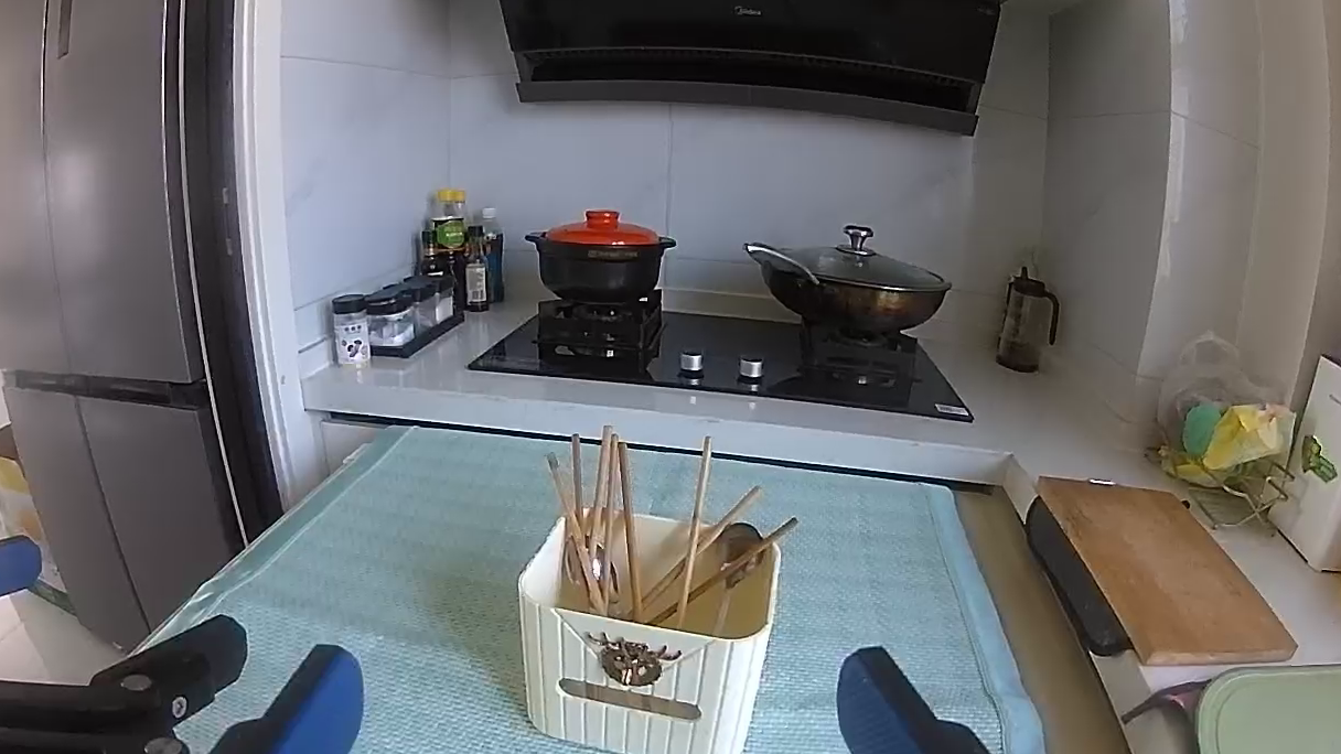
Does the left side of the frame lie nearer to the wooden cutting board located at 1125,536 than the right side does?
no
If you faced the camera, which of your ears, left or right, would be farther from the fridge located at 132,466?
left
